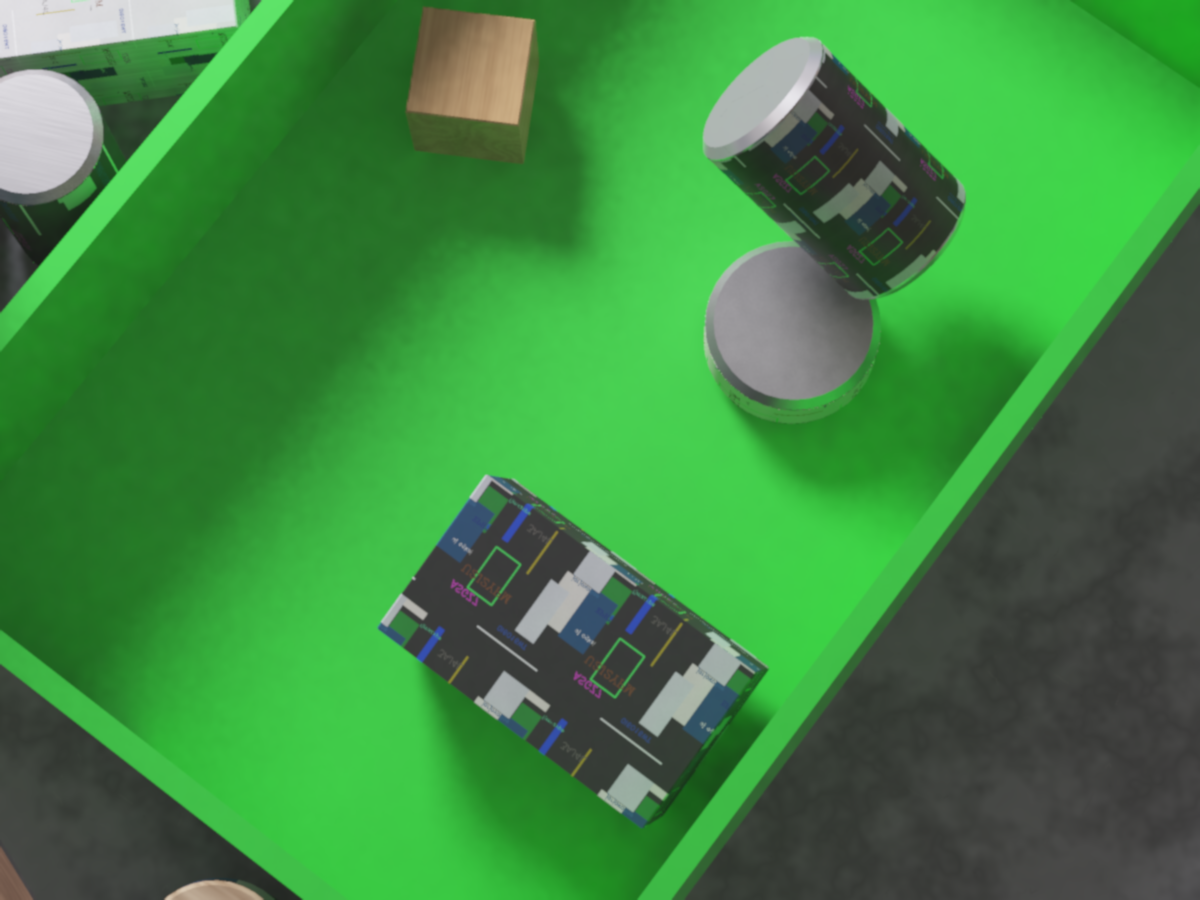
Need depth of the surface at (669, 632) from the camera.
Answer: 1.25 meters
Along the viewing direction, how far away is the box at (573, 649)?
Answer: 1.26 meters
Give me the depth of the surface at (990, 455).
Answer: 1.23 meters
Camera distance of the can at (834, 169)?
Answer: 1.25 meters
